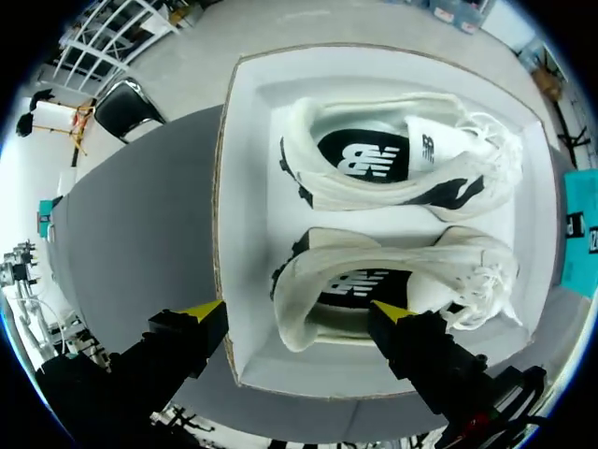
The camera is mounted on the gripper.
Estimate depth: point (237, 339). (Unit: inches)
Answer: 5.6 in
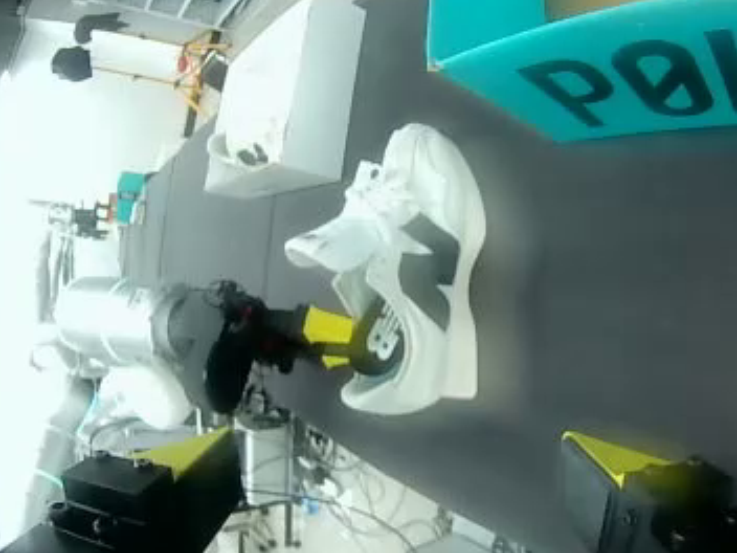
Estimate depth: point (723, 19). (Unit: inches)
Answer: 5.0 in
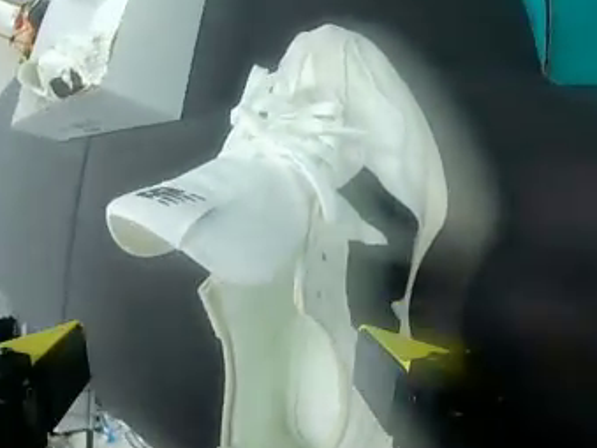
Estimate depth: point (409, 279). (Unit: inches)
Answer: 8.1 in
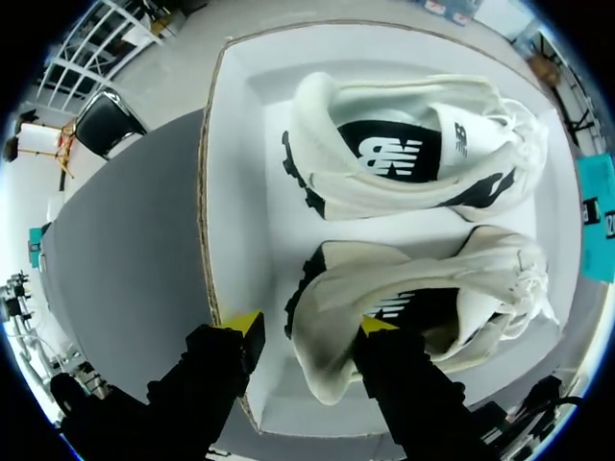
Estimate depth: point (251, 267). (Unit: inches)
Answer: 5.6 in
